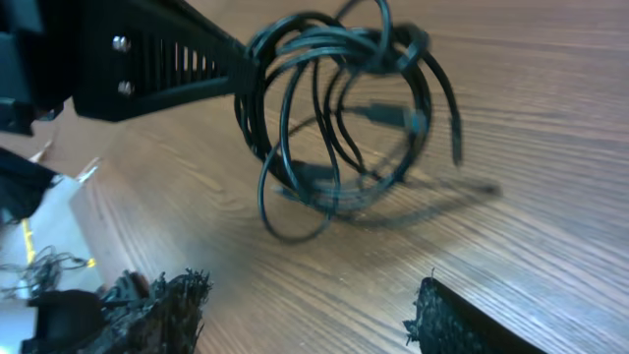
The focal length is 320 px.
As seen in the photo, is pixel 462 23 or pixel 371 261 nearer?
pixel 371 261

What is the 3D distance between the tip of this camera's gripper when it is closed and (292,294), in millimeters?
315

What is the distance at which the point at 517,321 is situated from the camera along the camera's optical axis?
0.905 feet

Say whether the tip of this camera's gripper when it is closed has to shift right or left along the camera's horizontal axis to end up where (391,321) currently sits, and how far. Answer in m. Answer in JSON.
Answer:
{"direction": "right", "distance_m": 0.081}

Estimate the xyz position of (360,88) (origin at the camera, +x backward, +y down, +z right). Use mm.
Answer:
(-497, -136, 75)

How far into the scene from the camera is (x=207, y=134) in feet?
2.089

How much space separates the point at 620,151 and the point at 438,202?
0.168 meters

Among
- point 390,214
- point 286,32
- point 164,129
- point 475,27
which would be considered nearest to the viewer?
point 286,32

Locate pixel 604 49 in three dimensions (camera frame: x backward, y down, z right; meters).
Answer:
(-0.350, -0.139, 0.324)

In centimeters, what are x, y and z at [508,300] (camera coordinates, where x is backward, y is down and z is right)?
(-28.6, 11.3, 17.8)

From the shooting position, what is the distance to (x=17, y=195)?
2.742 metres

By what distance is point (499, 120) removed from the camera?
0.368 m

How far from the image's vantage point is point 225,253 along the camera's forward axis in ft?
1.537

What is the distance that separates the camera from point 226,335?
0.404m

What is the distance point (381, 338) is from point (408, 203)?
0.149 m

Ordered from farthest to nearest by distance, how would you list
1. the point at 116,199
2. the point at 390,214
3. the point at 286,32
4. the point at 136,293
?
the point at 116,199 > the point at 136,293 > the point at 390,214 > the point at 286,32

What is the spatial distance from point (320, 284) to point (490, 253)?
18.6cm

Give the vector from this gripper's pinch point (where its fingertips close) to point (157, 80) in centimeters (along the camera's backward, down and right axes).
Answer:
(-6.5, -8.3, -7.7)

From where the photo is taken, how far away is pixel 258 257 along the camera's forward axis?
438mm

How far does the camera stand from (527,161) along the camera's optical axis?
0.332 metres

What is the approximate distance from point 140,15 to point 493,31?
0.452m

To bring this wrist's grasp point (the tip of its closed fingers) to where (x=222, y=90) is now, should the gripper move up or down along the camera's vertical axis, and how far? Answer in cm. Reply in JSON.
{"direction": "up", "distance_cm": 8.0}

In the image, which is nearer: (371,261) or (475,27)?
(371,261)

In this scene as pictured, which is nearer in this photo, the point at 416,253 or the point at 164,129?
the point at 416,253

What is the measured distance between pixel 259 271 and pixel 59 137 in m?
0.633

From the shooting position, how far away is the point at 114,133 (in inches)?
31.85

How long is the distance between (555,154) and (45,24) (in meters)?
0.407
